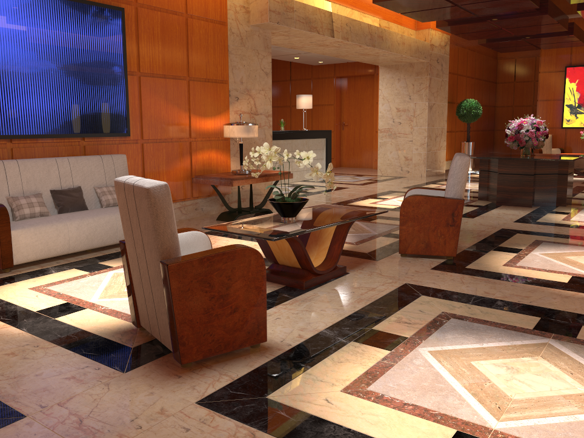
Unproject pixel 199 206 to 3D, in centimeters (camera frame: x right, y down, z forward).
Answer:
(-129, -17, 744)

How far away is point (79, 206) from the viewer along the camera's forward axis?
5.38 m

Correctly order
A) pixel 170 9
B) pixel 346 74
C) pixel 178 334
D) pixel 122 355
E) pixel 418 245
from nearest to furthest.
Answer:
pixel 178 334 → pixel 122 355 → pixel 418 245 → pixel 170 9 → pixel 346 74

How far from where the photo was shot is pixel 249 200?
8305 millimetres

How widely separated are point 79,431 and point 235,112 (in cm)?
615

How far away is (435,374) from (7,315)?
2744mm

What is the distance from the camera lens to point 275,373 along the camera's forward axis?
272 cm

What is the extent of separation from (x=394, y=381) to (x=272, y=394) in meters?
0.60

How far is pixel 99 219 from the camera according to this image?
5267 mm

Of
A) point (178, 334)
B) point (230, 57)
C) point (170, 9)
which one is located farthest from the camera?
point (230, 57)

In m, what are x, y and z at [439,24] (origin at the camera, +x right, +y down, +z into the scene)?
(3.10, -4.09, 11.21)

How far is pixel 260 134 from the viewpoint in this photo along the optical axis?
27.5 feet

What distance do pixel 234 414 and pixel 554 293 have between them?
276 cm

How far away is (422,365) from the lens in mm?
2810

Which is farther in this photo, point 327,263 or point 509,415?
point 327,263

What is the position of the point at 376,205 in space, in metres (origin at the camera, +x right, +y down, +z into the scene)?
(1.32, -0.21, 8.41)

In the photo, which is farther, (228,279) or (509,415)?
(228,279)

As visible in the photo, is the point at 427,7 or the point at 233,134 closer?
the point at 233,134

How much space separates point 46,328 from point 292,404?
70.2 inches

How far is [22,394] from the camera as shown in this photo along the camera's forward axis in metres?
2.52

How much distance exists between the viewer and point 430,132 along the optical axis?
13.1 meters

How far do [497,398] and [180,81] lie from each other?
5.64m

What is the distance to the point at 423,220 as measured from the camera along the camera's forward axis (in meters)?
4.96
